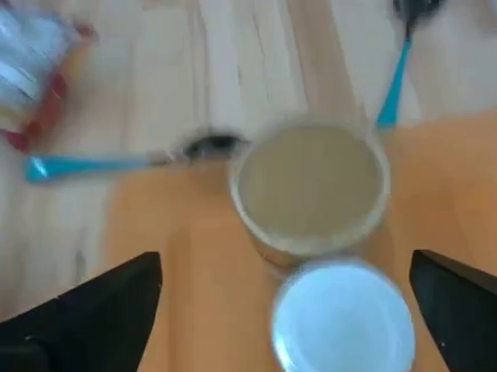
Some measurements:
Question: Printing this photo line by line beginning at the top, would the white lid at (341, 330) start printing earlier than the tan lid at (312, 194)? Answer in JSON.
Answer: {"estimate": "no"}

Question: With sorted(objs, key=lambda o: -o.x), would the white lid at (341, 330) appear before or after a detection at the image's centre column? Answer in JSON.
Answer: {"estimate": "before"}

